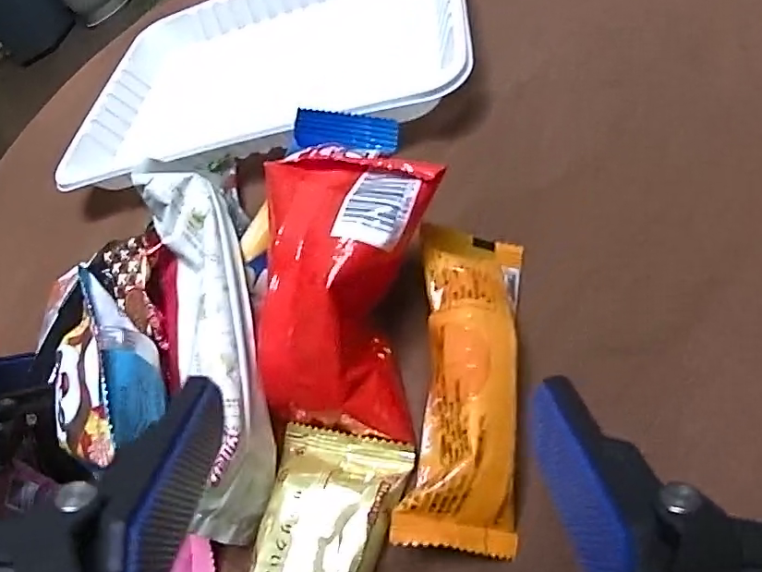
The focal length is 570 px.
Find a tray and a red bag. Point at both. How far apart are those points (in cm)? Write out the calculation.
Tray: at (279, 54), depth ≈ 36.1 cm
Red bag: at (336, 286), depth ≈ 18.2 cm
Gap in the image plane ≈ 14.9 cm
Depth gap = 36.1 − 18.2 = 17.9 cm
Total distance = √(gap in the image plane² + depth gap²) = √(14.9² + 17.9²) = 23.3 cm
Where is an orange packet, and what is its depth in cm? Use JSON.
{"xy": [467, 395], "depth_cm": 16.3}
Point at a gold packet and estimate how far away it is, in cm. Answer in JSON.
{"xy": [322, 553], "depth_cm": 15.6}
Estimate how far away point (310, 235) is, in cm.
19.3
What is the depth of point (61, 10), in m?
2.037
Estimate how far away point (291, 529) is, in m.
0.165
